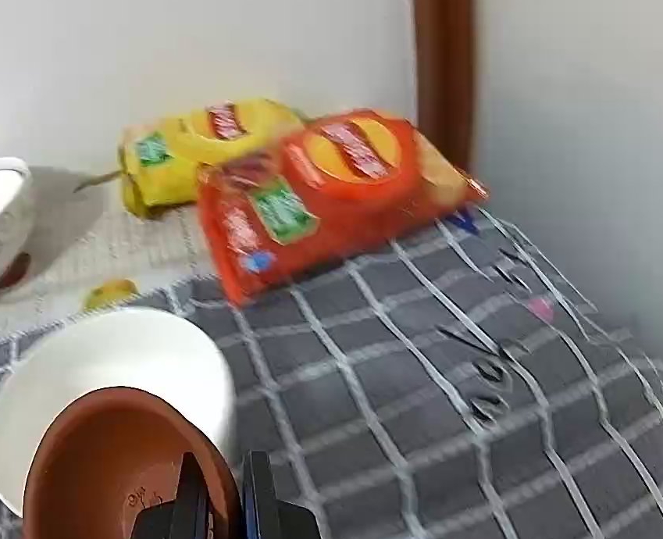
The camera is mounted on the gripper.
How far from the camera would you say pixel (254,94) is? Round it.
50 cm

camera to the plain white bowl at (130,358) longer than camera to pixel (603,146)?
No

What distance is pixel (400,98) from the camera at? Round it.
57 cm

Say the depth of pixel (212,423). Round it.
18 cm

